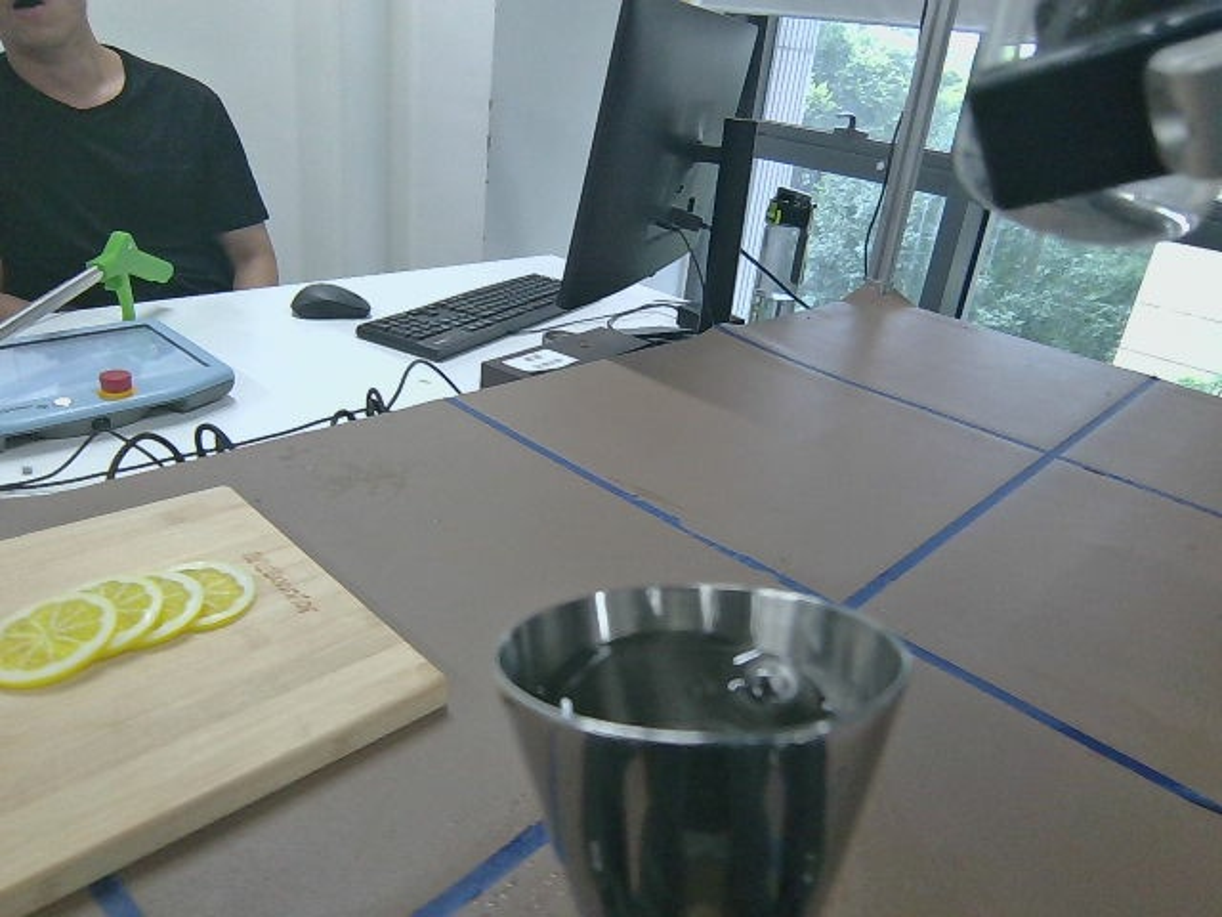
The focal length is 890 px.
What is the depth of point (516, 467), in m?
0.68
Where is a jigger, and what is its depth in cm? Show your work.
Position in the image: (684, 807)
Edge pixels: (522, 750), (881, 750)
Span in the image = 881 - 522 = 359 px
Actual span ≈ 4.2 cm
Depth = focal length * actual span / span in the image = 890 * 4.2 / 359 = 10.4 cm
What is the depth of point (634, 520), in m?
0.62
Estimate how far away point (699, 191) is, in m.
1.18
